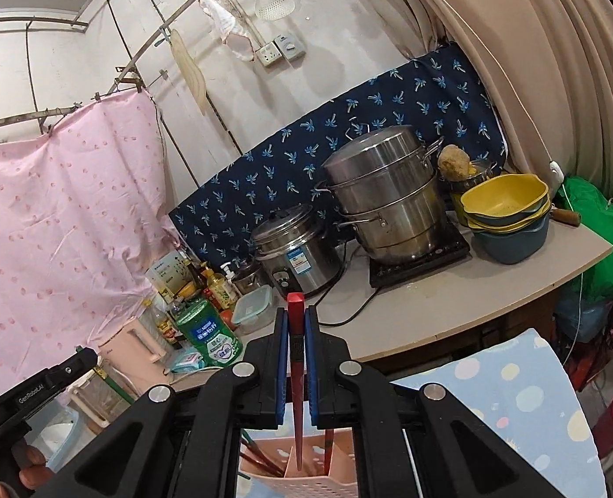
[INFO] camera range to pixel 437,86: 0.729 meters
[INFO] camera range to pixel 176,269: 1.167 meters
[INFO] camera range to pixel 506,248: 0.479 meters
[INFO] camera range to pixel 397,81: 0.784 meters
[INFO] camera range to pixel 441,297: 0.559 meters
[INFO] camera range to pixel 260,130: 1.072 meters
